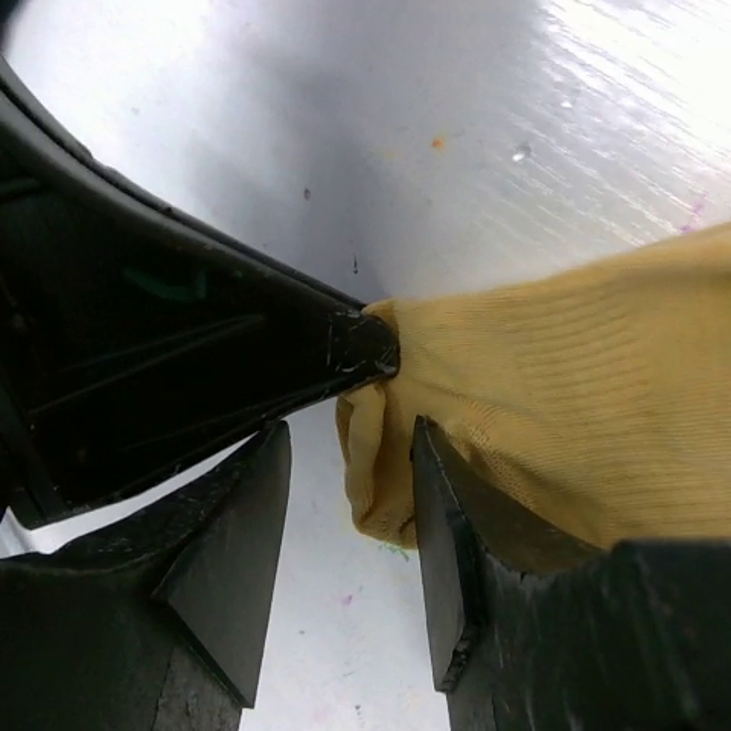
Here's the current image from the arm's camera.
Question: The mustard yellow sock at <652, 389>: nearer than 0.03 metres to the end effector's fingertips? True or false?
Answer: false

